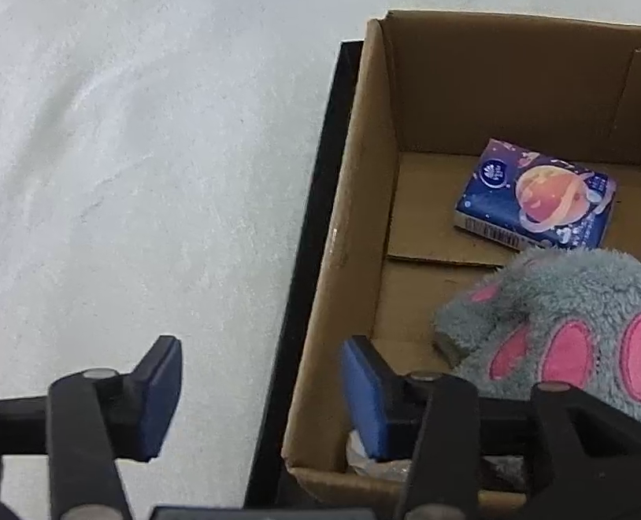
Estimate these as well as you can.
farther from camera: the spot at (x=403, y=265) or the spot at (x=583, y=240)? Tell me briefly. The farther one is the spot at (x=403, y=265).
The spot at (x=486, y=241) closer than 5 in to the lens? No.
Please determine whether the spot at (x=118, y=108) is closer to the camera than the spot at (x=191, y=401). No.
